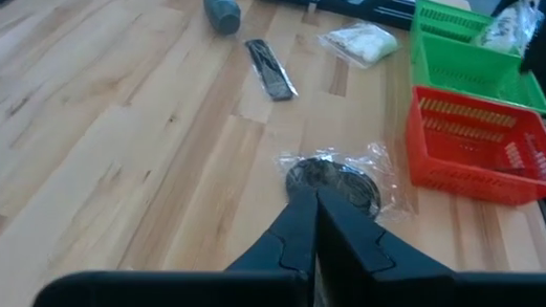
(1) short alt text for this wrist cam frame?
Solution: Wooden table with bagged items and plastic baskets
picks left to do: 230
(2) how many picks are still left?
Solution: 230 picks
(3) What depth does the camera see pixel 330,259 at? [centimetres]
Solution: 8.3 cm
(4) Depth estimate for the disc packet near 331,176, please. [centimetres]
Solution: 34.9 cm
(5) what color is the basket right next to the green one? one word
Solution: Red
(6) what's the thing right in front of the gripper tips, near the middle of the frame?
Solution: Black round object in clear plastic
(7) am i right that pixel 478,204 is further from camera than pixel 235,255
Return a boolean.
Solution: True
